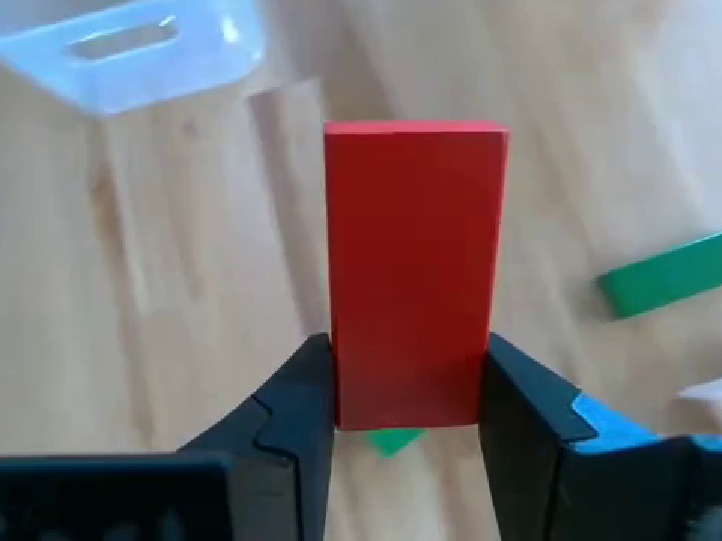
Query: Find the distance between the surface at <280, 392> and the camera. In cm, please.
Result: 7.6
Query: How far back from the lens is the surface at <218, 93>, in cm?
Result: 29.7
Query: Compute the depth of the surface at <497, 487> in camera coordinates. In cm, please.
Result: 8.5
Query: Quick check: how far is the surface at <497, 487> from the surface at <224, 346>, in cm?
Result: 20.4
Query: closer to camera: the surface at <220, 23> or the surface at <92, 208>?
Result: surface at <220, 23>
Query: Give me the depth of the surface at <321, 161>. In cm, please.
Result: 28.3
